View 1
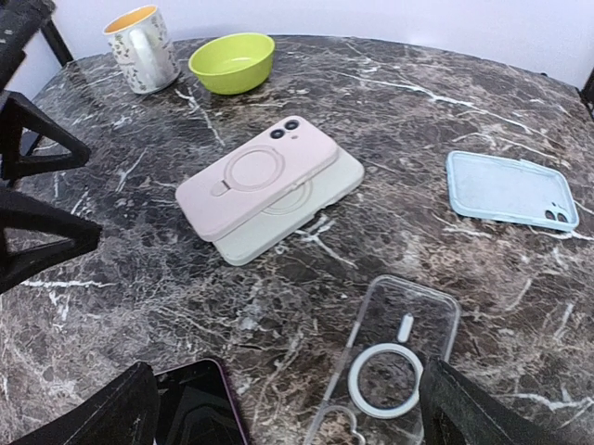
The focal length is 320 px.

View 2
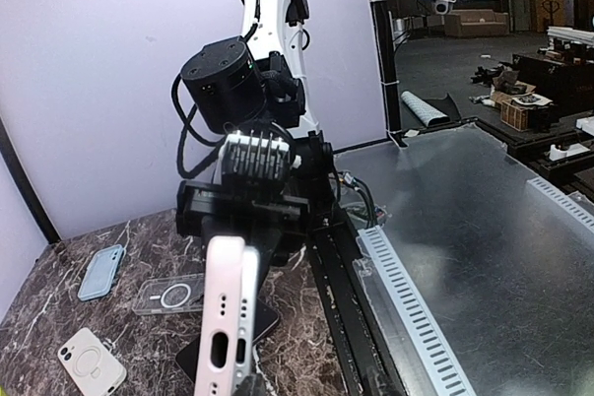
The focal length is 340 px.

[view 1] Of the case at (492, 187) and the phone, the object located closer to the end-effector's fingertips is the phone.
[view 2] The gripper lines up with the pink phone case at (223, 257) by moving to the left.
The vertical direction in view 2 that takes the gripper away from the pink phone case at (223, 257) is down.
